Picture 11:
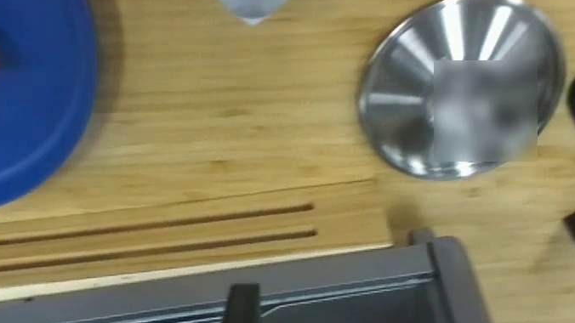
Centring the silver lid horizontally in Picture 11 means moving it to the left.
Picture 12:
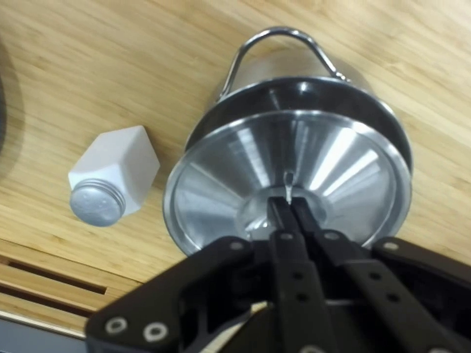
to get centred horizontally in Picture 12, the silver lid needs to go right.
